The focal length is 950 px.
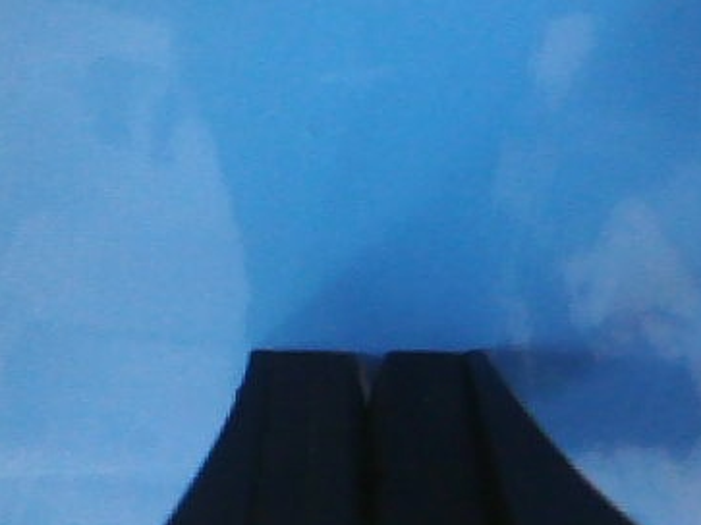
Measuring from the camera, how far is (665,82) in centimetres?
9.8

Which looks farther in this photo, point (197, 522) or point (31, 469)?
point (31, 469)

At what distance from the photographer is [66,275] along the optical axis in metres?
0.111

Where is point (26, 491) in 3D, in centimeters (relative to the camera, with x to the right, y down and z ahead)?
(-4.1, 2.9, 12.5)

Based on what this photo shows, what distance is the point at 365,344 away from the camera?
0.112m

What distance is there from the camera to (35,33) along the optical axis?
96 millimetres

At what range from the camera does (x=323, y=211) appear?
0.105 meters

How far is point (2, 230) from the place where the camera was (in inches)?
4.25

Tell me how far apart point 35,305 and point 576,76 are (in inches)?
2.60

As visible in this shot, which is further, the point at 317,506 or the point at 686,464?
the point at 686,464

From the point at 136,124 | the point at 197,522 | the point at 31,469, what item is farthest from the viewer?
the point at 31,469

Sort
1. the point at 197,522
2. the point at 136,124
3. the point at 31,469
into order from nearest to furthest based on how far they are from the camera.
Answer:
the point at 197,522 < the point at 136,124 < the point at 31,469

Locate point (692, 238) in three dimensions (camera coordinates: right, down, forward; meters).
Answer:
(0.038, -0.003, 0.105)

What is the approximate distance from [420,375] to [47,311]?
0.144ft

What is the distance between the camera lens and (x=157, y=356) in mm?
116

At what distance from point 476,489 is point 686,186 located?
0.041 meters

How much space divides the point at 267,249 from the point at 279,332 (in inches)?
0.42

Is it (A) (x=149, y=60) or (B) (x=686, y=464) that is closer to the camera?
(A) (x=149, y=60)

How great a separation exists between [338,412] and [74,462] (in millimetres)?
43

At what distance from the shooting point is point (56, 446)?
0.121 m

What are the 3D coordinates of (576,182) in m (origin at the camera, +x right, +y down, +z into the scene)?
(0.024, -0.009, 0.103)

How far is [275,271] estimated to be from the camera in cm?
10.9

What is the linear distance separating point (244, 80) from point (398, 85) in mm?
16
